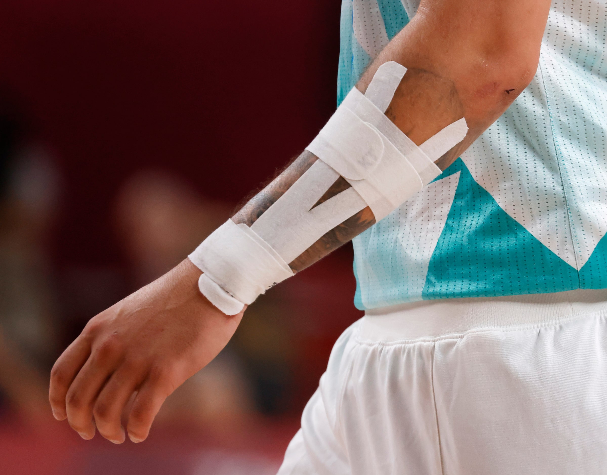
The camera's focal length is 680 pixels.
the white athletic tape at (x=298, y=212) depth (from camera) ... 56.6 centimetres
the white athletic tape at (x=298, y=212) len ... 26.0 centimetres
